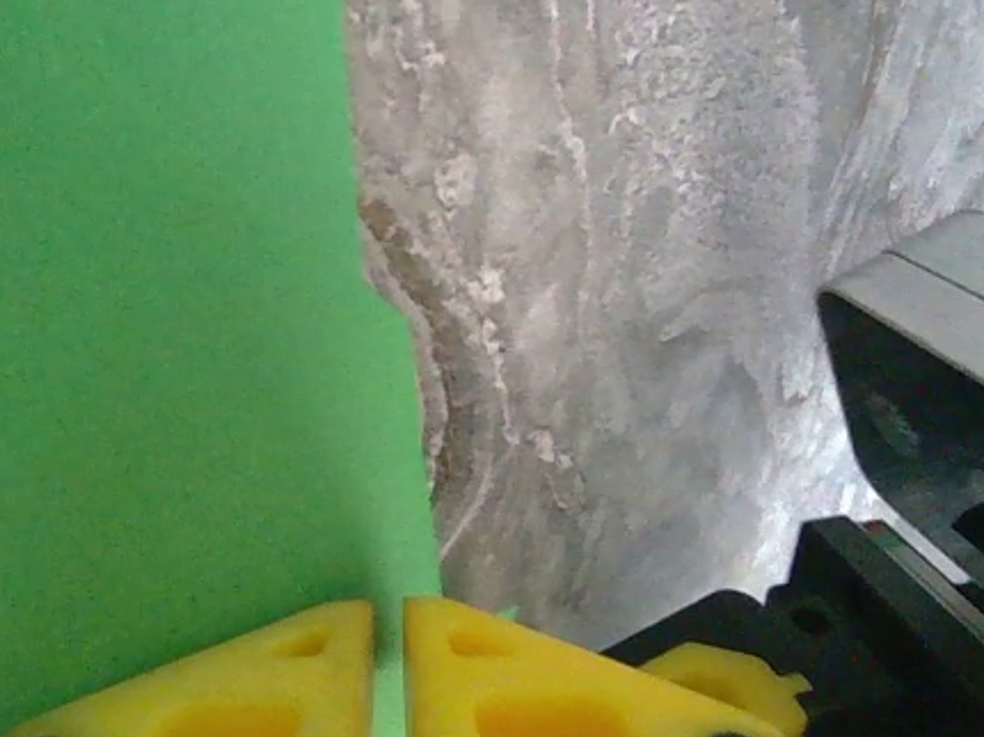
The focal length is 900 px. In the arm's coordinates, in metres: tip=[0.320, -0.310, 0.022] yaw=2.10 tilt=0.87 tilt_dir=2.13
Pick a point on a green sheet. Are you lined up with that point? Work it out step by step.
Green sheet: pixel (21, 401)
Going straight down, the gripper lands at: (336, 619)
Gap right in the image ≈ -0.030 m
Gap up in the image ≈ 0.040 m
Image right, in the arm's axes = (cos(yaw), sin(yaw)) = (cos(2.10), sin(2.10)) = (-0.505, 0.863)
Image up, in the arm's axes = (-sin(yaw), cos(yaw)) = (-0.863, -0.505)
Move = gap right * image right + gap up * image up = -0.030 * (-0.505, 0.863) + 0.040 * (-0.863, -0.505) = (-0.019, -0.046) m
New position = tip + move = (0.320, -0.310) + (-0.019, -0.046) = (0.301, -0.356) m
Length of the move = sqrt((-0.019)^2 + (-0.046)^2) = 0.050 m
Lined up (within 0.02 m)? 0.050 >= 0.02, so no
